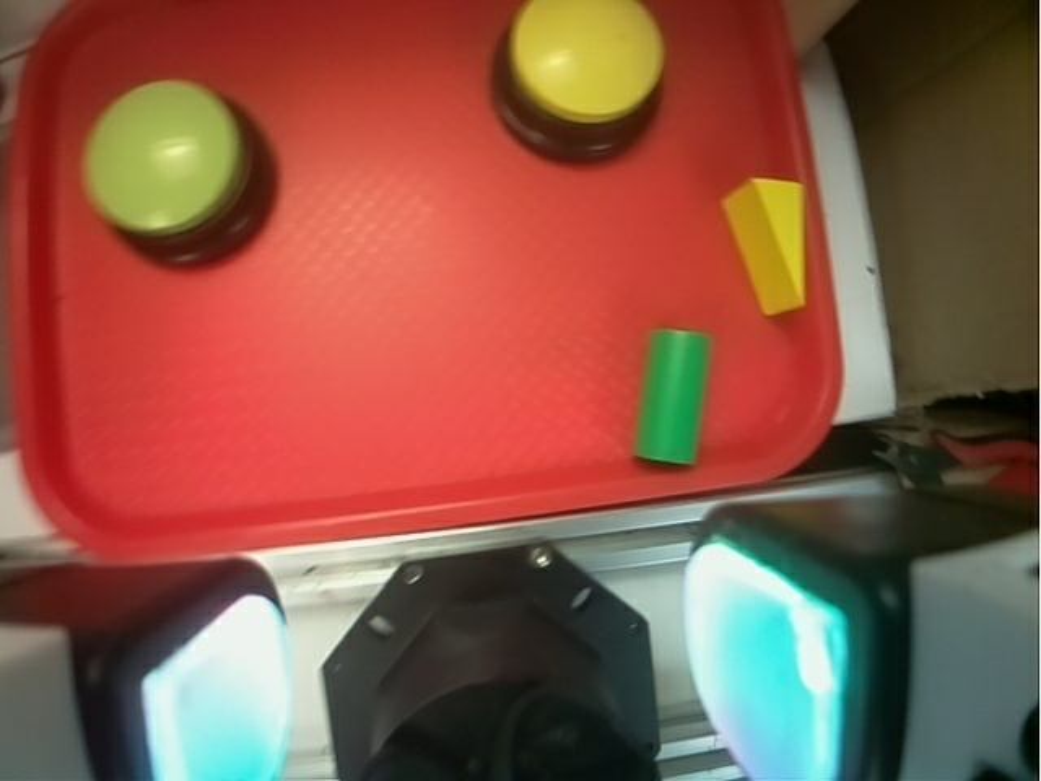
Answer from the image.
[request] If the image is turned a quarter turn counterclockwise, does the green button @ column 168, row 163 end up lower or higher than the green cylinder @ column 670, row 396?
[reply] Lower
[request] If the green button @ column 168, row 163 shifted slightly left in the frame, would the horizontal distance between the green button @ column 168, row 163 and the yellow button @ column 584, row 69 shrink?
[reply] No
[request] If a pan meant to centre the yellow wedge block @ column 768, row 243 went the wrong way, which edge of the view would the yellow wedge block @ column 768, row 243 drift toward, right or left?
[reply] Right
